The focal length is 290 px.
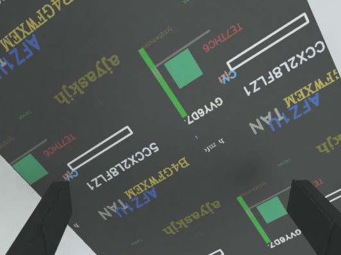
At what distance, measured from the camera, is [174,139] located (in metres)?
0.128

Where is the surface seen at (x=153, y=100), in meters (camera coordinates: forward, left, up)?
(0.122, 0.007, 0.012)

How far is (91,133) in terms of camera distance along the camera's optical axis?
12.5 centimetres

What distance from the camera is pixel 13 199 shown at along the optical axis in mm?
168

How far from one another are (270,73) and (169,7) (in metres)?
0.049

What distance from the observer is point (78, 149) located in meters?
0.128

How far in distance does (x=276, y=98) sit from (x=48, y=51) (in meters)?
0.096

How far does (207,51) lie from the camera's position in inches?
4.55

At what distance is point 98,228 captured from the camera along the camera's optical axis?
0.471 ft

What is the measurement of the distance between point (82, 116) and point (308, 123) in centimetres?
9.9

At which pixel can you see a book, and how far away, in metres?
(164, 115), 0.124 metres

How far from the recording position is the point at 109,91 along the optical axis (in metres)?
0.119

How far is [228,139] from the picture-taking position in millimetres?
130

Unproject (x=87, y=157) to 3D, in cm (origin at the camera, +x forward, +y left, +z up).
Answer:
(12.9, 3.8, -1.4)

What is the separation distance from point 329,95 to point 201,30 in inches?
2.44
